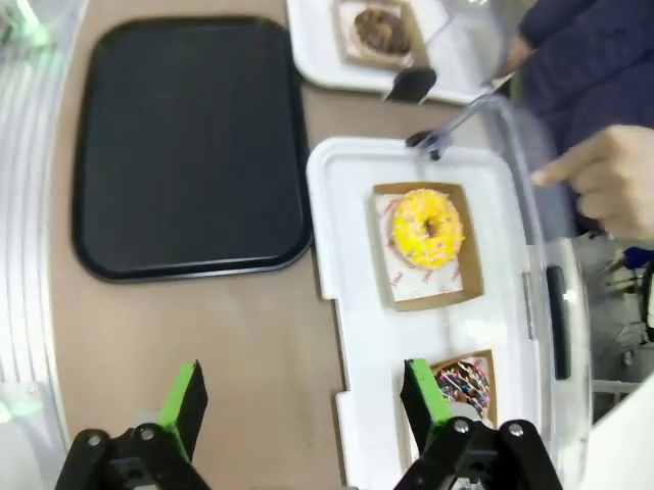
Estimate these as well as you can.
The camera sees the black tray at (190, 144) at a depth of 14.8 in.
The image puts the yellow donut at (427, 228) at a depth of 16.7 in.
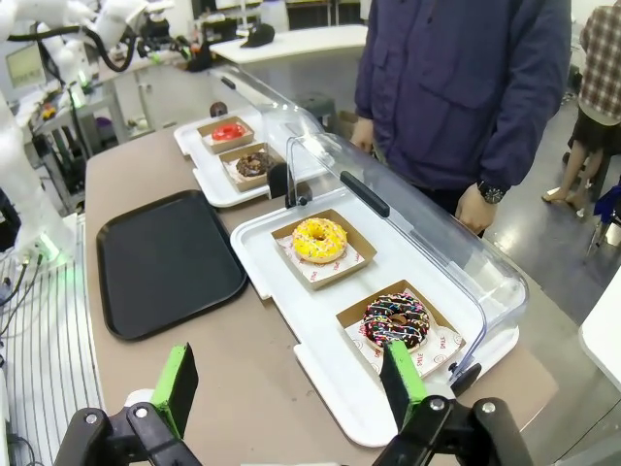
The camera sees the black tray at (166, 260) at a depth of 24.2 in.
The image puts point (352, 230) at a depth of 24.1 in.
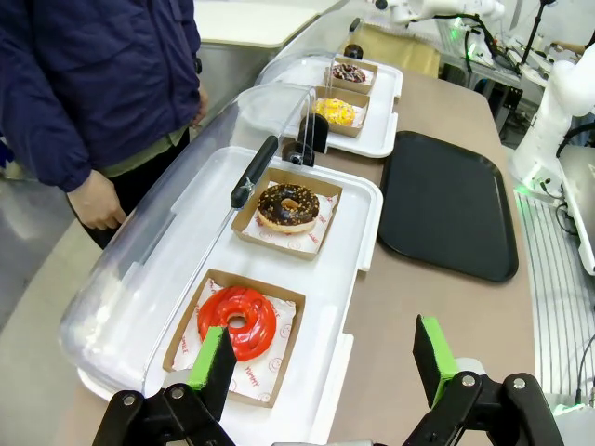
The camera sees the red donut at (237, 321) at a depth of 15.3 in.
The image puts point (544, 211) at a depth of 31.8 in.
